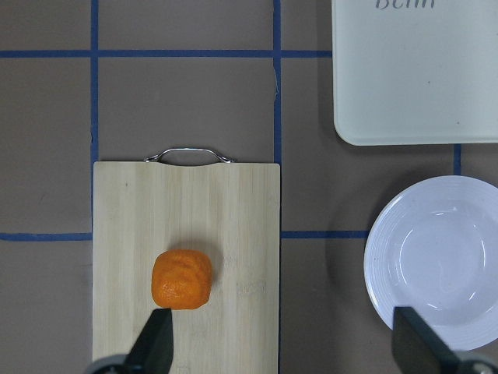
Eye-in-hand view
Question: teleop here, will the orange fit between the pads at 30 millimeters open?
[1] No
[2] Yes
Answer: 1

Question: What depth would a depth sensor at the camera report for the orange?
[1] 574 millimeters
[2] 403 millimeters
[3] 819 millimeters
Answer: 2

